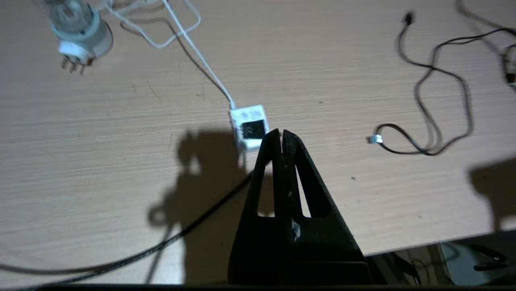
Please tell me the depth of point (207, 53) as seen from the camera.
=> 379 mm.
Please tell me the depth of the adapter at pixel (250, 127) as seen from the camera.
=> 316 mm.
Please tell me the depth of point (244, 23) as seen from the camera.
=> 404 mm.
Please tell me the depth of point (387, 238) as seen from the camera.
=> 339 mm.
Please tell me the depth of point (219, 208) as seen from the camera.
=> 319 mm.
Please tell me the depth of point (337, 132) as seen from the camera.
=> 369 mm.
